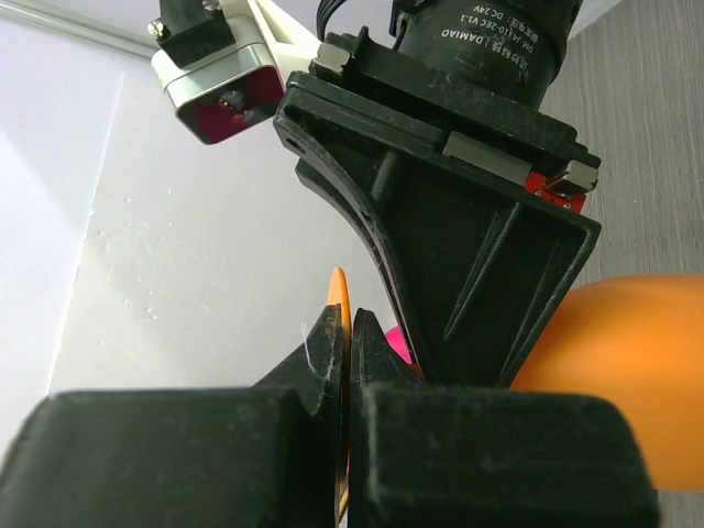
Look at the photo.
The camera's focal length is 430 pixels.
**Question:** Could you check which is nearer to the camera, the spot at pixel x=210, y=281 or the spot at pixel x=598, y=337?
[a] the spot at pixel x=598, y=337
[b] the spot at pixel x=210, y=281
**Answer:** a

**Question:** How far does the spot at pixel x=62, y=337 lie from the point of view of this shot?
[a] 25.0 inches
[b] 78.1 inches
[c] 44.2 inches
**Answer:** a

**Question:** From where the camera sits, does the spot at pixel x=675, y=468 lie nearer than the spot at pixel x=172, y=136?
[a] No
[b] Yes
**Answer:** b

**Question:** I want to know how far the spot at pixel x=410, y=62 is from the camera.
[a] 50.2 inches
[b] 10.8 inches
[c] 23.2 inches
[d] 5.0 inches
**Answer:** d

